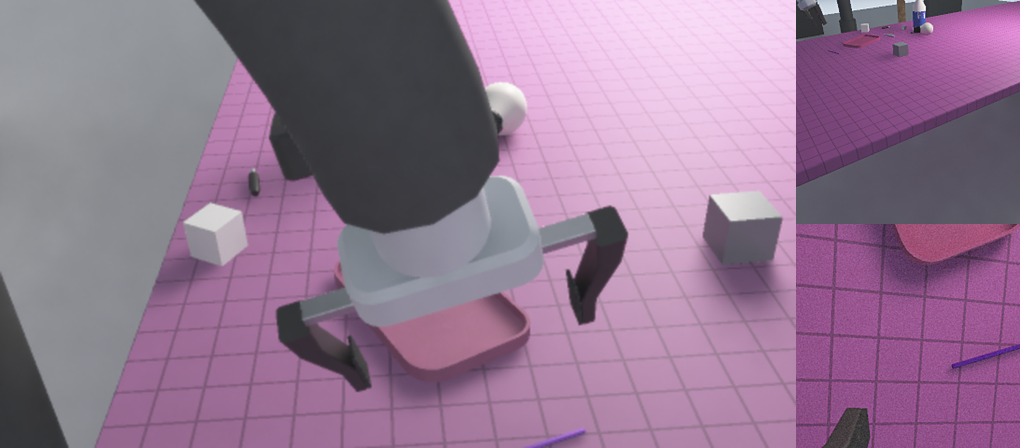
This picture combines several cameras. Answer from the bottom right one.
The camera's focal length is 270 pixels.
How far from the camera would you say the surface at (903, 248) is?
Depth: 17.8 centimetres.
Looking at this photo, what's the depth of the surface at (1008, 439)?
It's about 20.6 centimetres away.
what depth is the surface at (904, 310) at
Looks like 18.6 centimetres.
